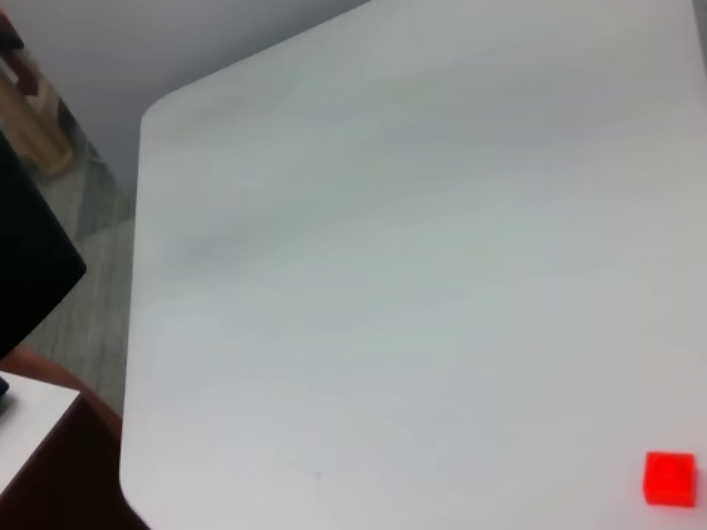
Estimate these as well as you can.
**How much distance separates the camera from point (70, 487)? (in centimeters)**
80.4 centimetres

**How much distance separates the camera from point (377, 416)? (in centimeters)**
38.8 centimetres

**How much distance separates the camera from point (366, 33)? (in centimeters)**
65.1 centimetres

